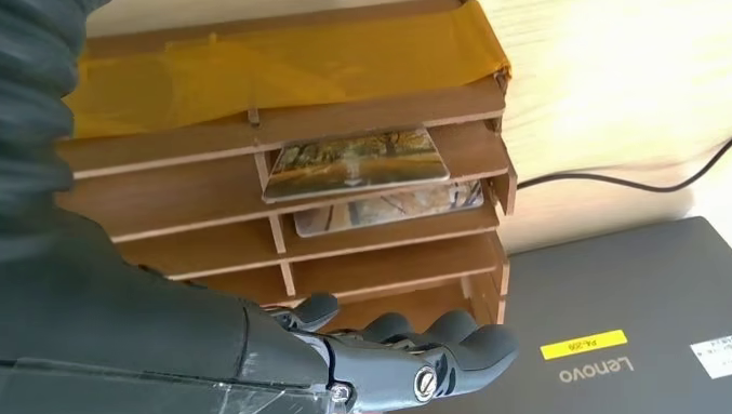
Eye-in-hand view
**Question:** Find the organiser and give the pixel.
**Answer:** (288, 128)

